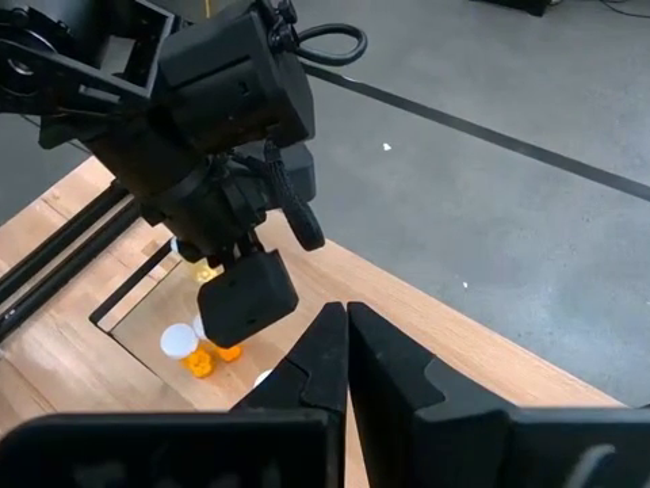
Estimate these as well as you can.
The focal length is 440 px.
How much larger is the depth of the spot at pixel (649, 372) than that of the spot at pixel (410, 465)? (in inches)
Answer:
It's 48.7 inches deeper.
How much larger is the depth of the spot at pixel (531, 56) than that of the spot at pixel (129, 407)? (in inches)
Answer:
It's 64.9 inches deeper.
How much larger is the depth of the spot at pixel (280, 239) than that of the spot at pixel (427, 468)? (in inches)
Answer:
It's 15.3 inches deeper.
